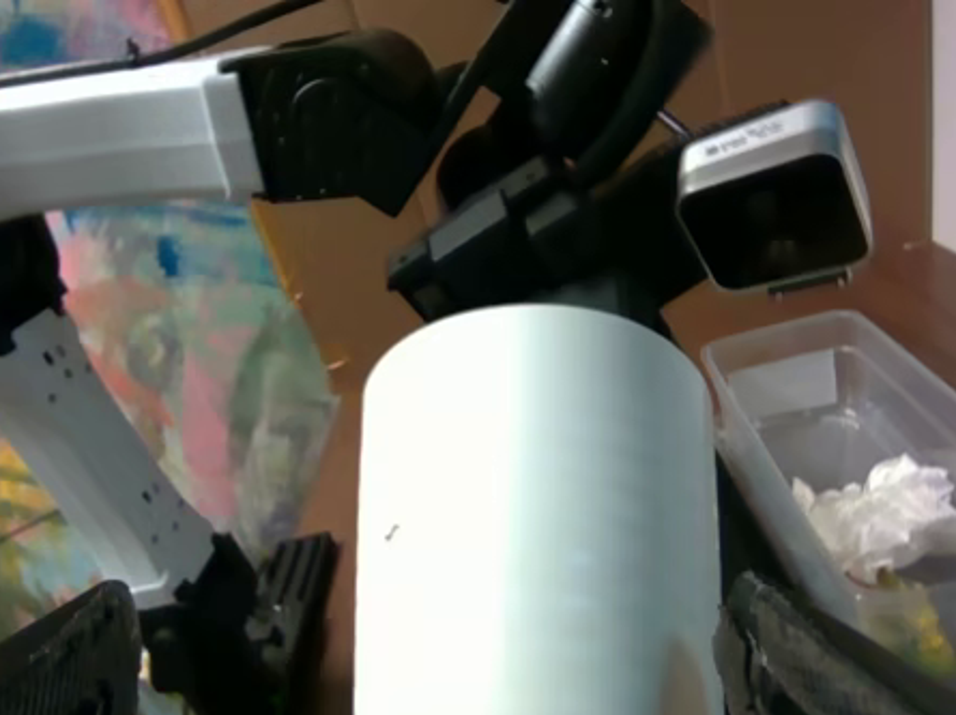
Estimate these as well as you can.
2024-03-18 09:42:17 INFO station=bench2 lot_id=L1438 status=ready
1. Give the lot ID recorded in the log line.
The lot ID is L1438.
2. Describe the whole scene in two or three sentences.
A smooth white cylinder fills the centre foreground, between dark gripper fingers at the lower edges. Behind it are white and black robot arm parts, with a silver camera-like device at the upper right. A clear plastic container with crumpled white material inside sits on the right, and a colourful paint-smeared sheet is on the left against a brown surface.
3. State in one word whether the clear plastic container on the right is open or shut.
Open
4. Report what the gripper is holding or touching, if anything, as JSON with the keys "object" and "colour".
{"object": "smooth cylindrical object", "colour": "white"}
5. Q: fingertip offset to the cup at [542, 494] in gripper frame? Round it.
right: 2 centimetres; up: 1 centimetre; forward: 2 centimetres
